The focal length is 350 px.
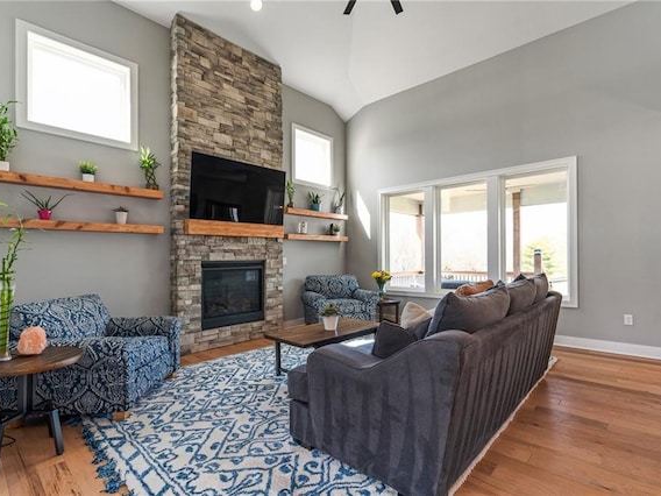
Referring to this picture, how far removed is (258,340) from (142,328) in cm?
192

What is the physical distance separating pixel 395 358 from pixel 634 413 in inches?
90.8

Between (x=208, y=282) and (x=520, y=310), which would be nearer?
(x=520, y=310)

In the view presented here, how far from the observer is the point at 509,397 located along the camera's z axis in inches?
90.1

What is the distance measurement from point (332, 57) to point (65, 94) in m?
3.47

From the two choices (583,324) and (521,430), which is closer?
(521,430)

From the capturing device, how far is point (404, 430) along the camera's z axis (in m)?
1.59

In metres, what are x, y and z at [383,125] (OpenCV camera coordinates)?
(0.96, -2.20, 6.32)

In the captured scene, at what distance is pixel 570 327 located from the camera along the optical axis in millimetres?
4323

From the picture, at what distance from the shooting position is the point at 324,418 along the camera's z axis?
195cm

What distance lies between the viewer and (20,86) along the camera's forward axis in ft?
11.4

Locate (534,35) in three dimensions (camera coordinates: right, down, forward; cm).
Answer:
(267, -277, 452)

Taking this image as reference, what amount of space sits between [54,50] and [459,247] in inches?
220

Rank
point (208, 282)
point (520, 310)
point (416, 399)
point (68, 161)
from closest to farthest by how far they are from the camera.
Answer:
point (416, 399) → point (520, 310) → point (68, 161) → point (208, 282)

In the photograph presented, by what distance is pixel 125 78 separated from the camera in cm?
423

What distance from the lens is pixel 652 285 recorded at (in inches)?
150

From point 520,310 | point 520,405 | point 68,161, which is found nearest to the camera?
point 520,310

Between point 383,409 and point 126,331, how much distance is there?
279cm

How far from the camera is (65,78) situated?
12.6 ft

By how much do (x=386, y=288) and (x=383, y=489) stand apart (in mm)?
4593

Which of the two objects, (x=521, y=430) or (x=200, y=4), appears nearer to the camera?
(x=521, y=430)

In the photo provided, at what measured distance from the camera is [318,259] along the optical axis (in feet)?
20.9

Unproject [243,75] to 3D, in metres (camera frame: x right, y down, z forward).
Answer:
(-1.23, -2.47, 5.12)
